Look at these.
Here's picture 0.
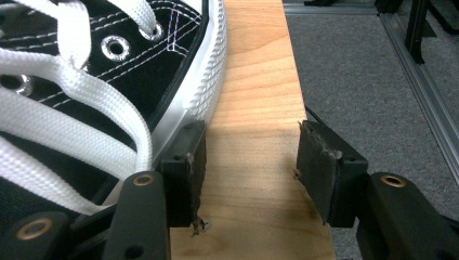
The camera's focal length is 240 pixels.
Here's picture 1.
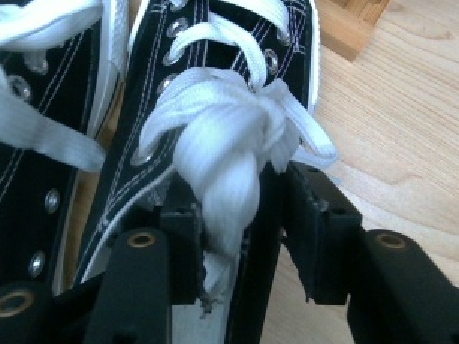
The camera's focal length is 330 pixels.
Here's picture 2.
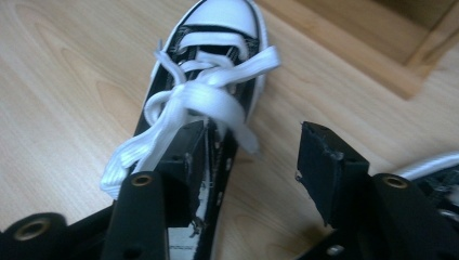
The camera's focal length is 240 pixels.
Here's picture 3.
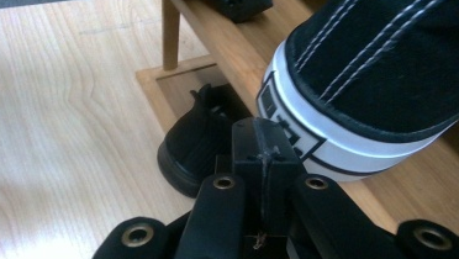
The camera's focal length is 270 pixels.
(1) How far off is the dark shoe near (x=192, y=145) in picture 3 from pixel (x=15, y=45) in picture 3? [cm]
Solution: 30.0 cm
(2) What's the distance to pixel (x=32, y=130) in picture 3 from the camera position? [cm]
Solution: 29.0 cm
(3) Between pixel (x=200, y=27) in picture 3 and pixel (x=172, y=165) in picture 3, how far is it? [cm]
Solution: 14.2 cm
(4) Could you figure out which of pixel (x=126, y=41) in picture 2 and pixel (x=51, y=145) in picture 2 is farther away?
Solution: pixel (x=126, y=41) in picture 2
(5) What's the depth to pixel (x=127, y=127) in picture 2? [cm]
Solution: 20.3 cm
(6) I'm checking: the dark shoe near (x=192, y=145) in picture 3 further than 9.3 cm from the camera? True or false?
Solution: true
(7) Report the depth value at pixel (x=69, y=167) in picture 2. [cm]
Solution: 19.2 cm
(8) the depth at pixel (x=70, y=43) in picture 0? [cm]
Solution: 7.6 cm
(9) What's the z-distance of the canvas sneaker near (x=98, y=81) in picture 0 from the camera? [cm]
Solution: 7.6 cm
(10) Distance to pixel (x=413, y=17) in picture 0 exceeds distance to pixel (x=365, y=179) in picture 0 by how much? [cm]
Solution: 94.4 cm
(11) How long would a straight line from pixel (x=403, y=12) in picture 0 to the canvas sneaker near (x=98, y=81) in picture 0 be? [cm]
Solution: 158.4 cm
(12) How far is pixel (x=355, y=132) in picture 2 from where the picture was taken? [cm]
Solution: 19.7 cm
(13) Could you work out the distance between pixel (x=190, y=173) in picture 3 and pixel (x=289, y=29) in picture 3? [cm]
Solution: 14.7 cm
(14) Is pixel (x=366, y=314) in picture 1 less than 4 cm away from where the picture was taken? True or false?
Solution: false
